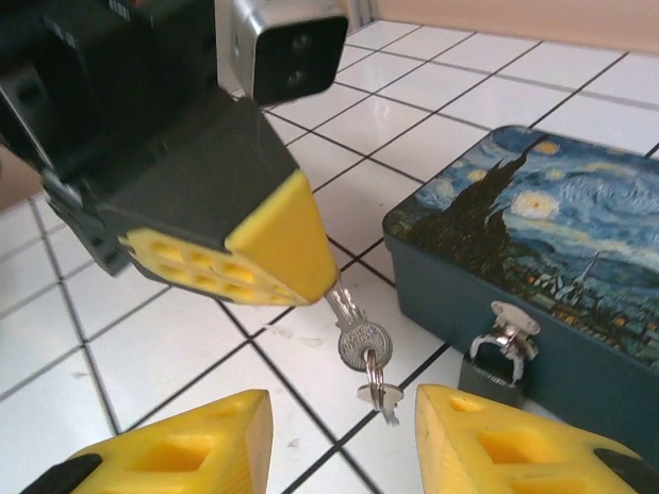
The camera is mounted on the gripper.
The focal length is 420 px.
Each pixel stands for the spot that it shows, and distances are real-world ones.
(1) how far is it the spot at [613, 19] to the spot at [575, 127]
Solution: approx. 0.204 m
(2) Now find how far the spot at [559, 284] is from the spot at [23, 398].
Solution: approx. 0.353 m
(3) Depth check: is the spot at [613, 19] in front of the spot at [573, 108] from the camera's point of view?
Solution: no
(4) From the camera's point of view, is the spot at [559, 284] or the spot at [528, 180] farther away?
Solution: the spot at [528, 180]
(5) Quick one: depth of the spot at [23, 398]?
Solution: approx. 0.299 m
